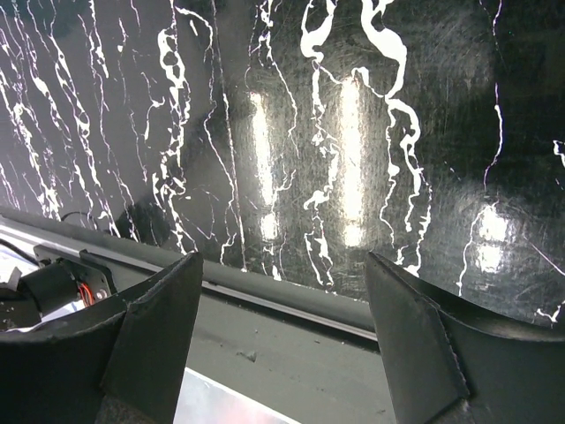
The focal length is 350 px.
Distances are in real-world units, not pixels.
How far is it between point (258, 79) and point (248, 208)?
10.1 centimetres

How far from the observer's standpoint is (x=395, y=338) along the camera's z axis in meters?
0.109

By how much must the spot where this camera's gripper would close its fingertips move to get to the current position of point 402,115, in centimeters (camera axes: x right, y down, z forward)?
(6.8, -7.7, 4.8)

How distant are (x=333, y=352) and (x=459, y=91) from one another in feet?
0.711

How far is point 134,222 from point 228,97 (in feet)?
0.661

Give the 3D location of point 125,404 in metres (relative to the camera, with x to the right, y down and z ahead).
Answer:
(-0.037, 0.044, 0.080)

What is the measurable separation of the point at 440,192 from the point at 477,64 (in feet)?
0.227

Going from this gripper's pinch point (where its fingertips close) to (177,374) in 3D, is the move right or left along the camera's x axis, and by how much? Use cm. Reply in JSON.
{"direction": "left", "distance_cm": 3.5}

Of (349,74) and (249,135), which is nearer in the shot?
(349,74)

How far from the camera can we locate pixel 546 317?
0.195m

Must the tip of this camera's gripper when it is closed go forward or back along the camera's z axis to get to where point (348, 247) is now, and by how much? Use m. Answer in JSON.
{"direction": "forward", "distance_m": 0.099}

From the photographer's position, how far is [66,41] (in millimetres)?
335

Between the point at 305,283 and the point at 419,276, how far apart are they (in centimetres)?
9.1

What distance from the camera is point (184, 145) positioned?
0.299 meters

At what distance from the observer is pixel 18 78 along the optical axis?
0.407m

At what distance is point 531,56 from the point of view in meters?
0.159

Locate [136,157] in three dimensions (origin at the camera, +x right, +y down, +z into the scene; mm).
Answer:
(-148, -57, 340)

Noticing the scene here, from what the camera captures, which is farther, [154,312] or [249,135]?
[249,135]

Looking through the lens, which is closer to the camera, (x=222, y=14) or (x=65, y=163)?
(x=222, y=14)

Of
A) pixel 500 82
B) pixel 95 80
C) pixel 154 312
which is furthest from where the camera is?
pixel 95 80

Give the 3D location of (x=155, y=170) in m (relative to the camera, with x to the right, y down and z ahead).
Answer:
(-0.125, -0.043, 0.332)

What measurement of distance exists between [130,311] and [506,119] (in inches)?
7.37

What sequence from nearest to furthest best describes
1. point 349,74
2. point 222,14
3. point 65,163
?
point 349,74 → point 222,14 → point 65,163

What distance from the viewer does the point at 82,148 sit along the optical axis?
1.267 ft

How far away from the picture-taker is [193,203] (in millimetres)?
319

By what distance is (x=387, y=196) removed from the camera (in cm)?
21.9

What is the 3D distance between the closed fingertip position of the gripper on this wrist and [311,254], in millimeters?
121
